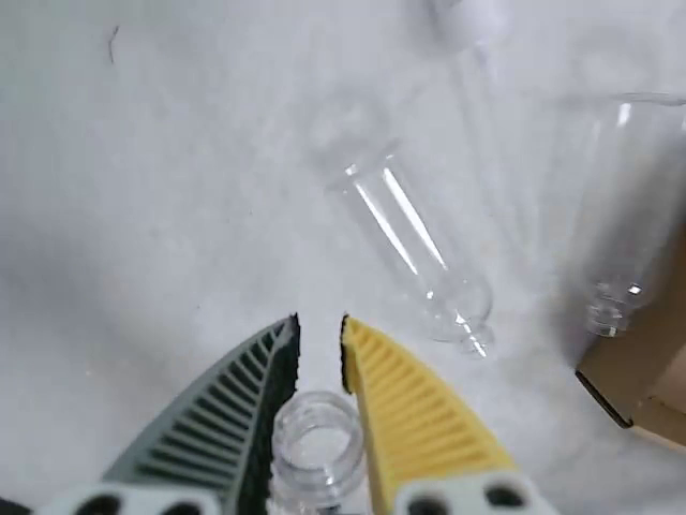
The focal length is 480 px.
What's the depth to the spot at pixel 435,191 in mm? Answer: 232 mm.
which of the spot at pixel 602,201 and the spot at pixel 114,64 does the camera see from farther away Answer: That would be the spot at pixel 602,201.
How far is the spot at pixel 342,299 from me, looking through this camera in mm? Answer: Somewhere near 249 mm.
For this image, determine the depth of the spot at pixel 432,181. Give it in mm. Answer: It's about 231 mm away.
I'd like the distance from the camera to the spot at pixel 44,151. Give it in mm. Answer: Looks like 216 mm.
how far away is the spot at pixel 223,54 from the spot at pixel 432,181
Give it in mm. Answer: About 109 mm apart.
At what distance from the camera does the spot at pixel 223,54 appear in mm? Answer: Estimated at 206 mm.
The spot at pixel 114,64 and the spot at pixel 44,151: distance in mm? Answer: Around 51 mm.
